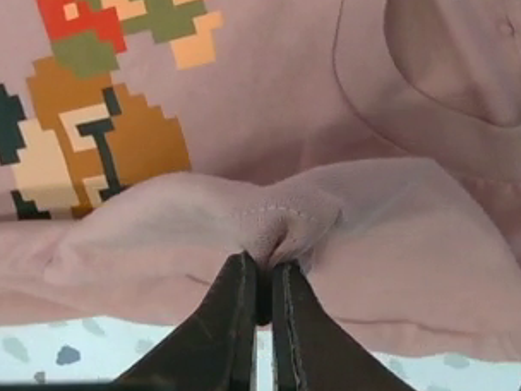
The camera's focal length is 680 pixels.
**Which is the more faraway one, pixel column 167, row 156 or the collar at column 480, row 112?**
pixel column 167, row 156

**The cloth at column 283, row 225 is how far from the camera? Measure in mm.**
146

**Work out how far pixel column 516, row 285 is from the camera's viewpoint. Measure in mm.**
255

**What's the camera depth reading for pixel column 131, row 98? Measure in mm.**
317

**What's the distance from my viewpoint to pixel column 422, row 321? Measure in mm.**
286

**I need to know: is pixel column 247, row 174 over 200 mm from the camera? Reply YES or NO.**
YES.

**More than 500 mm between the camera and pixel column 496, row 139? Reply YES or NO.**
NO.

